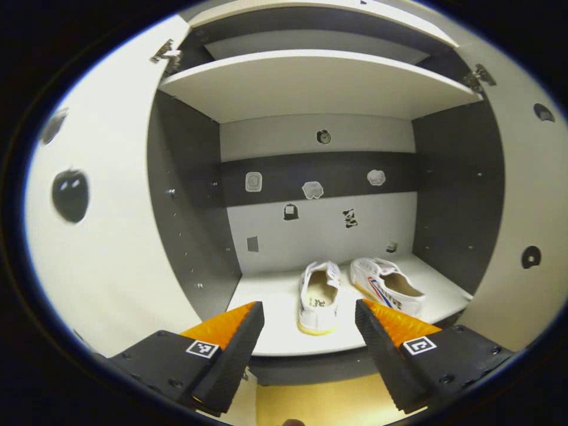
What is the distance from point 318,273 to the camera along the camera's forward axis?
1.087 feet

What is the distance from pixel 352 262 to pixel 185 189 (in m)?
0.373

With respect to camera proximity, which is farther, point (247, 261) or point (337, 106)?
point (247, 261)

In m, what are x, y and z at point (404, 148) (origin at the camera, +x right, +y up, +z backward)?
(0.285, 0.179, -0.361)

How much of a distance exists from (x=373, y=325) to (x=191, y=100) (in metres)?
0.391

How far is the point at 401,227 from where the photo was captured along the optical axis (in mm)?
405

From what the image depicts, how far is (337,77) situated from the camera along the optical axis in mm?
200

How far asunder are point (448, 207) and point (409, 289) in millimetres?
210

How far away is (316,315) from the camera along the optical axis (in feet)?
0.791

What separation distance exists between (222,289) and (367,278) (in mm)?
271

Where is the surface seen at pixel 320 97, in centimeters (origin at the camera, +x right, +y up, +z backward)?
(6.0, 23.9, -28.0)

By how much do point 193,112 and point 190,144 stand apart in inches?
2.67

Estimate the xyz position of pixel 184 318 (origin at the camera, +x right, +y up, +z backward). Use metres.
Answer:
(-0.118, -0.134, -0.161)

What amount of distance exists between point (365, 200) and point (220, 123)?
39.2 cm

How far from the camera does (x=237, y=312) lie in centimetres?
12.4

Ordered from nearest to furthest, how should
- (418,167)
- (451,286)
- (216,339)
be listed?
1. (216,339)
2. (451,286)
3. (418,167)

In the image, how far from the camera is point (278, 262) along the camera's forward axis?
44.3cm

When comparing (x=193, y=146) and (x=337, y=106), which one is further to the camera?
(x=337, y=106)

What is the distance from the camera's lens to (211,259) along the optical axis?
0.983ft

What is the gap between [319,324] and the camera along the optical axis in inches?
9.31

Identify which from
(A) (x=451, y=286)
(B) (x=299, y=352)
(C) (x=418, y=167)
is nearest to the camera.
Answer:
(B) (x=299, y=352)

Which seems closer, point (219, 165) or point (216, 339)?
point (216, 339)

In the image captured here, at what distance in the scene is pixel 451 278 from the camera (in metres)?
0.251
